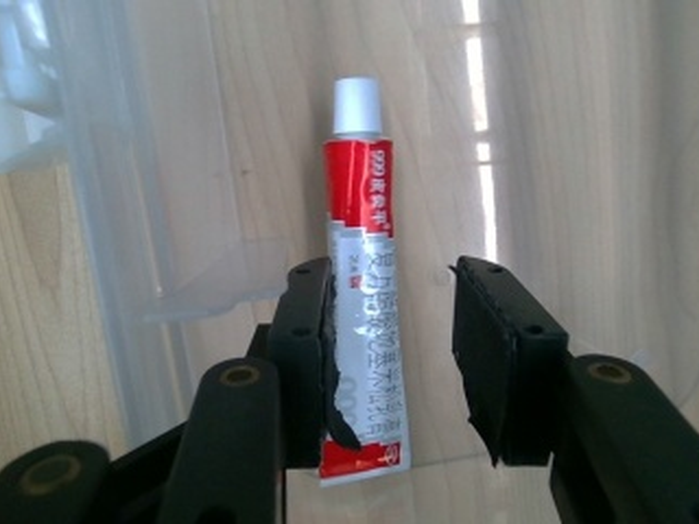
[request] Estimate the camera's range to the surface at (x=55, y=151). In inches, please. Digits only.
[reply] 5.9
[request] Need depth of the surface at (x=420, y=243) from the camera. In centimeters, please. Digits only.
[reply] 16.6
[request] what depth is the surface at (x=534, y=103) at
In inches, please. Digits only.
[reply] 6.4
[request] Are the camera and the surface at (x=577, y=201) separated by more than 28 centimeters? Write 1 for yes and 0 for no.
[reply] 0
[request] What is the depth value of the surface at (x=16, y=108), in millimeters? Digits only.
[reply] 95
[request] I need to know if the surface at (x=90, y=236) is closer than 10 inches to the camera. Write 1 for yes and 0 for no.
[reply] 1
